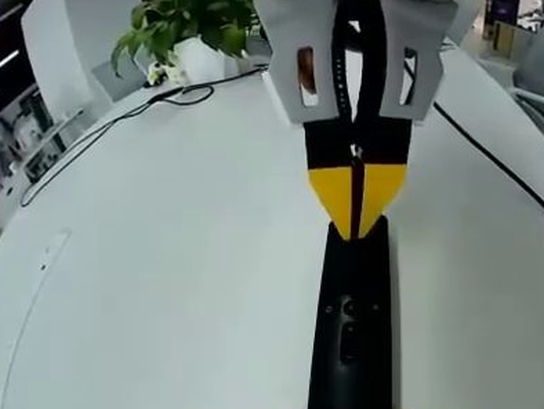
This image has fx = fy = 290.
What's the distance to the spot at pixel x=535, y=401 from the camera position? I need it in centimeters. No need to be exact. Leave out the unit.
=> 7
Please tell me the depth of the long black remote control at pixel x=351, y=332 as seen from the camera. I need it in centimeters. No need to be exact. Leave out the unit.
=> 14
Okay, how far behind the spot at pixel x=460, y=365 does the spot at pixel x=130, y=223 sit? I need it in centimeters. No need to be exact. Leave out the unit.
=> 18
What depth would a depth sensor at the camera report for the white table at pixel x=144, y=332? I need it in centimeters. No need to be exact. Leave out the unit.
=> 18
